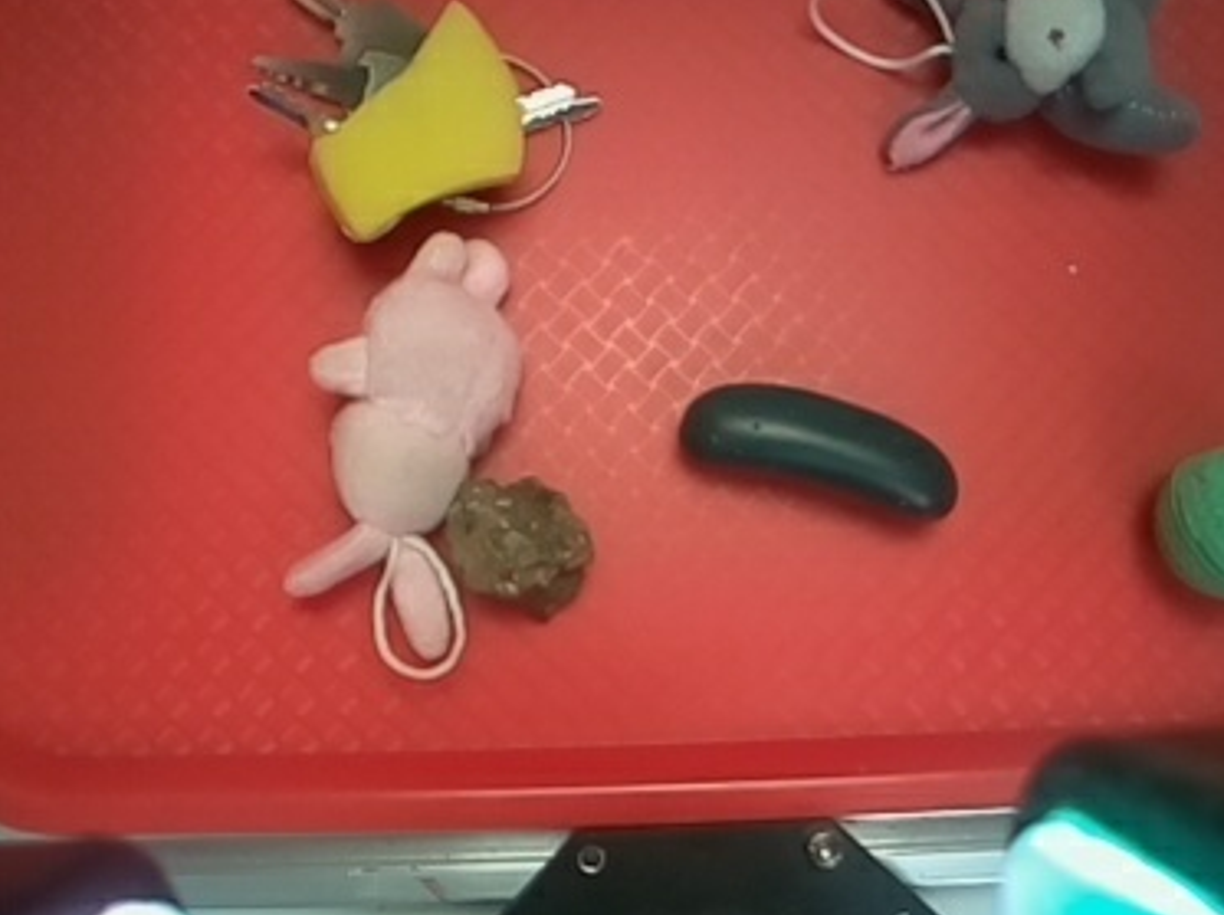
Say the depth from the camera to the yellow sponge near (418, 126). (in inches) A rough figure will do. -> 11
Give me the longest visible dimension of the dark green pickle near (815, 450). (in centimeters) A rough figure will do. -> 8
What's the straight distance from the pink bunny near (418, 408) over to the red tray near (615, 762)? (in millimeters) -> 106
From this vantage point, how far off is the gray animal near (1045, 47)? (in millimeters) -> 286
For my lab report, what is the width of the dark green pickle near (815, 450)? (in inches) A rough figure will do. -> 1
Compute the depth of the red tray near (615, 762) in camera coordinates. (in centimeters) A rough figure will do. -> 29
